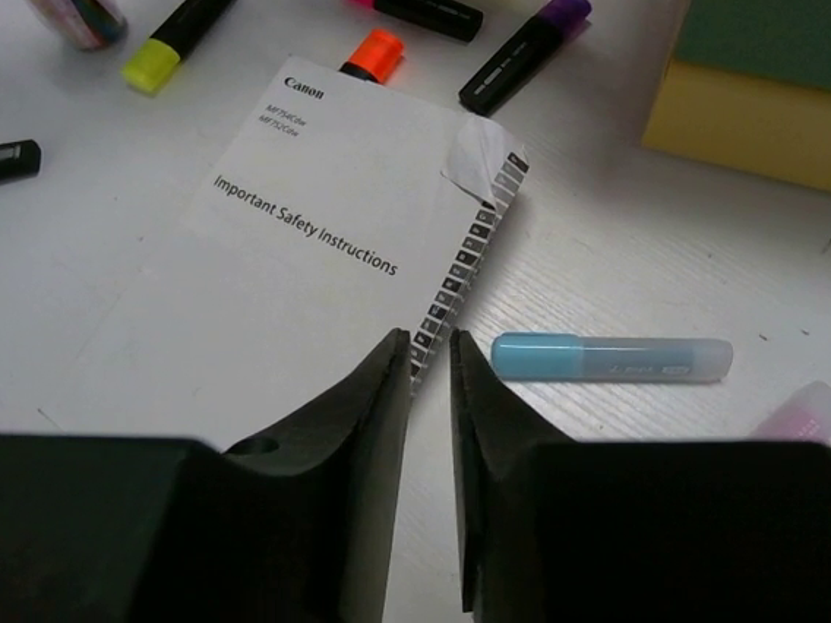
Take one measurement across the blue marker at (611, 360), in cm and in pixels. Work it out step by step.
Real size: about 2.1 cm
Endpoints: (611, 380), (612, 338)
Apparent size = sqrt((612 - 611)^2 + (380 - 338)^2) = 42 px
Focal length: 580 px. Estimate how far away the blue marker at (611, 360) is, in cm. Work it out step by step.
Distance from the camera = focal length * real size / apparent size = 580 * 2.1 / 42 = 29.0 cm
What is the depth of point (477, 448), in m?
0.076
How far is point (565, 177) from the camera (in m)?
0.341
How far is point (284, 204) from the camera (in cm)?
33.2
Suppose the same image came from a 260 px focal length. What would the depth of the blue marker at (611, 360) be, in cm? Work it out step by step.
Distance from the camera = focal length * real size / apparent size = 260 * 2.1 / 42 = 13.0 cm
